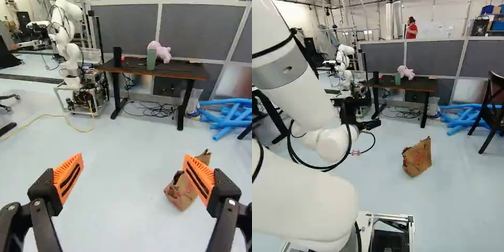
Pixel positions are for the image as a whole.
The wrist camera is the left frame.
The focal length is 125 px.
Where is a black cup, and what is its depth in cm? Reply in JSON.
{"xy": [117, 57], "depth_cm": 127.0}
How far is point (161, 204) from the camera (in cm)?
91.0
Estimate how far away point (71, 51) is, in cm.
125.4
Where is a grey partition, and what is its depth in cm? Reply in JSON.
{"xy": [192, 31], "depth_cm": 138.3}
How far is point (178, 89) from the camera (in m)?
1.822
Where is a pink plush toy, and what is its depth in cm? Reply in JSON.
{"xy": [161, 52], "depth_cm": 138.7}
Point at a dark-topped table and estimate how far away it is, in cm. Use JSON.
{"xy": [181, 71], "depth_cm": 122.5}
